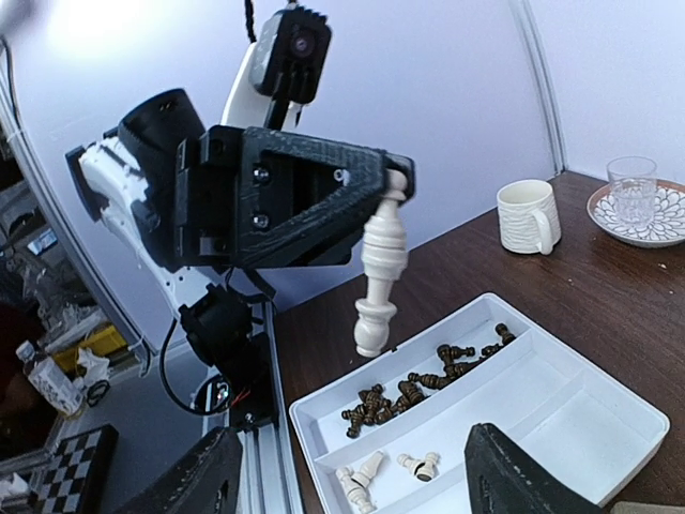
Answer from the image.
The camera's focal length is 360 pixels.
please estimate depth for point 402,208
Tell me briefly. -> Looks like 70.1 centimetres.
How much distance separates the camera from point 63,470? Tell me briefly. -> It's about 37.7 centimetres away.
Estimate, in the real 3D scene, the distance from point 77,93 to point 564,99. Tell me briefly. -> Straight line: 95.5 centimetres.
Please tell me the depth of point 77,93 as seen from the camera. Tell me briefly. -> Roughly 46.4 centimetres.
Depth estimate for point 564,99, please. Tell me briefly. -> Approximately 64.2 centimetres.
